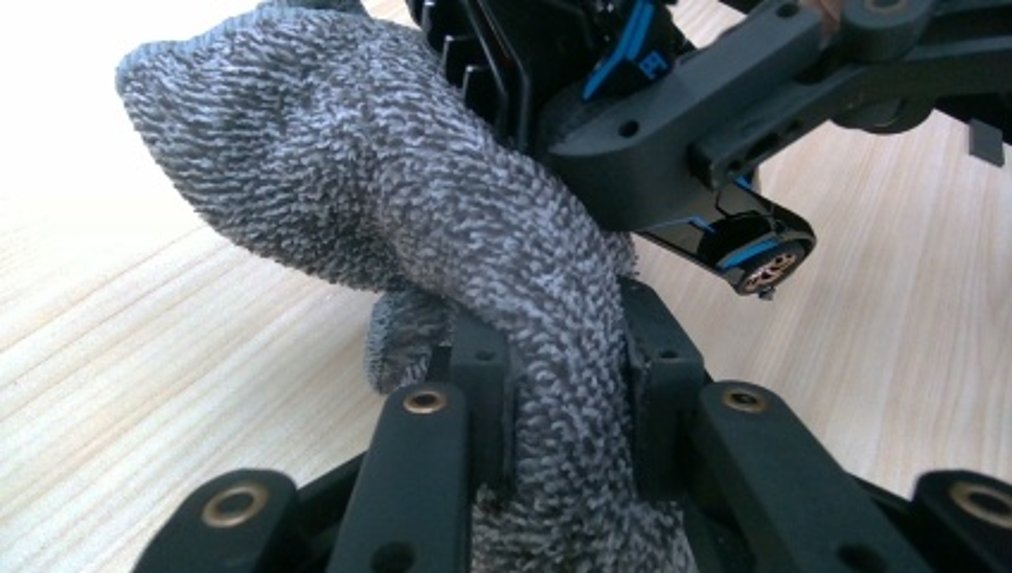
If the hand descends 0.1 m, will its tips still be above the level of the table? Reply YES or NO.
NO

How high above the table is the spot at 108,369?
0.000 m

